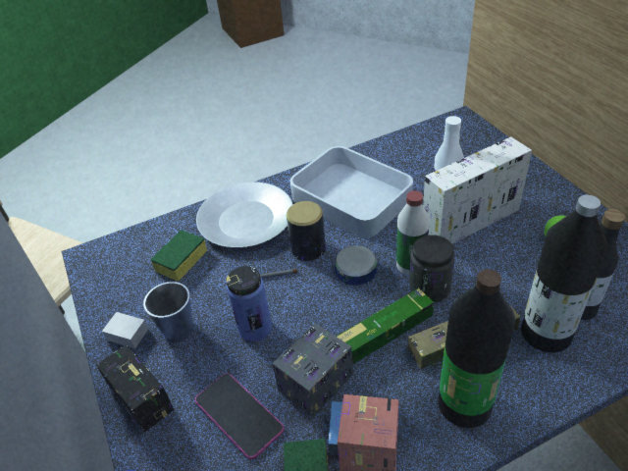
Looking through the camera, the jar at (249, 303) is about 1006 mm away.
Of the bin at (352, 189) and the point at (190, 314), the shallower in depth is the point at (190, 314).
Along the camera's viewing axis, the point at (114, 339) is 1100 mm out.
